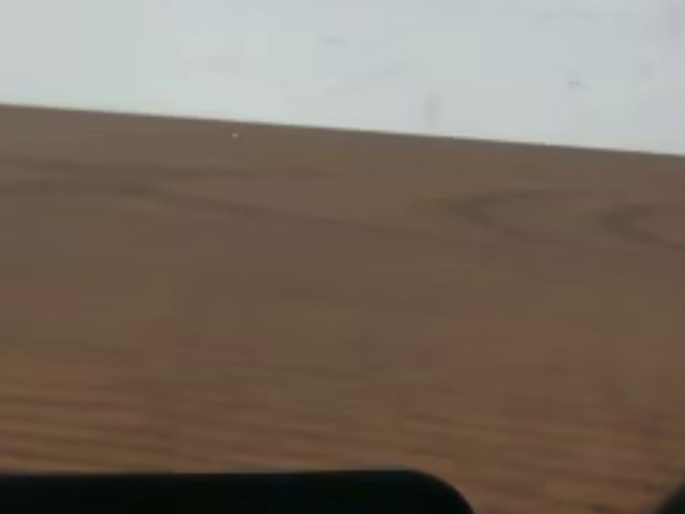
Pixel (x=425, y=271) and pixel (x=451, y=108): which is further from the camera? pixel (x=451, y=108)
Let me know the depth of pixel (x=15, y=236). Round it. 50 cm
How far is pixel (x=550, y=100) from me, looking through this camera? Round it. 58 cm
